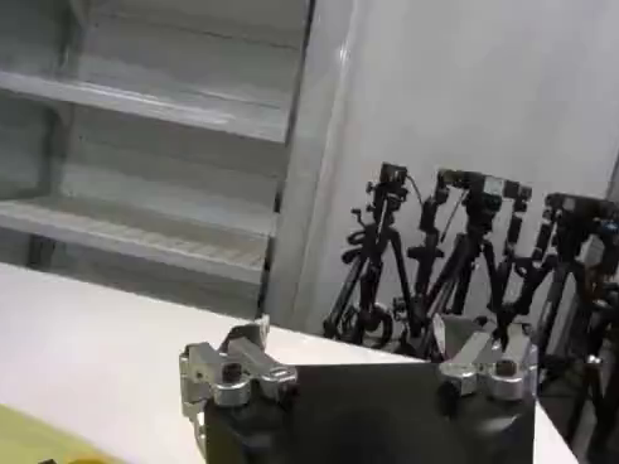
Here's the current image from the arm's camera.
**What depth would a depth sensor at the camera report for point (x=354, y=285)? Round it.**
4 feet

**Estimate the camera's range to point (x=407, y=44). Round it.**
5 feet

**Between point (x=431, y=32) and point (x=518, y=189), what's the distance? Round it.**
2 feet

